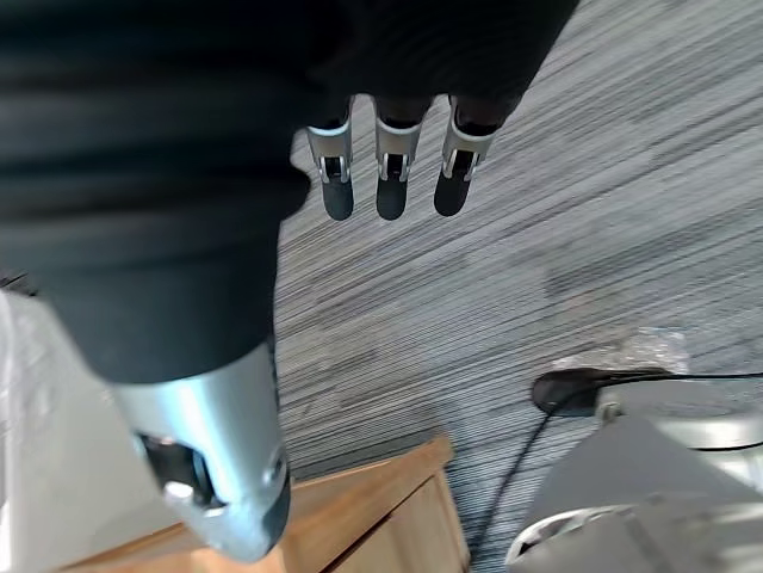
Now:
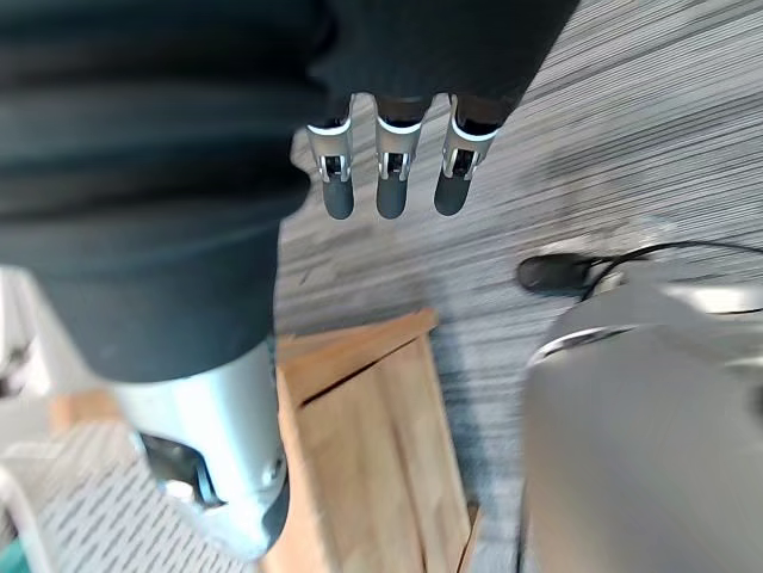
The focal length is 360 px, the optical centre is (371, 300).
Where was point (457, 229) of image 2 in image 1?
[464, 349]
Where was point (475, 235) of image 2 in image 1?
[483, 354]
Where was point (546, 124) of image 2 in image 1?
[535, 249]
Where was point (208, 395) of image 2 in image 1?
on the gripper
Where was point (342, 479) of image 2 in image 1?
out of view
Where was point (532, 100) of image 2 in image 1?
[518, 229]
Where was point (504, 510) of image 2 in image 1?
out of view
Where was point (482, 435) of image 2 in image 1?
out of view
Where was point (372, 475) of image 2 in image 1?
out of view
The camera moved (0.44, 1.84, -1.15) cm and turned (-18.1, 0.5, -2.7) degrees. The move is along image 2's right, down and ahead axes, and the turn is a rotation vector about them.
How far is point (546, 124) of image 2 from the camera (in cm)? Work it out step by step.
Same point in image 1: (535, 249)
Lens distortion: small
Without the rotation = (535, 249) rotated by (18.1, -0.5, 2.7) degrees = (552, 133)
Disparity in y = 133 - 124 = 9 px, too small to triangulate
Estimated depth ≈ 56.6 cm
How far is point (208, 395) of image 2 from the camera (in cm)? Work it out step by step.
Same point in image 1: it moves with the camera, so can't triangulate
Estimated depth ≈ 7.0 cm
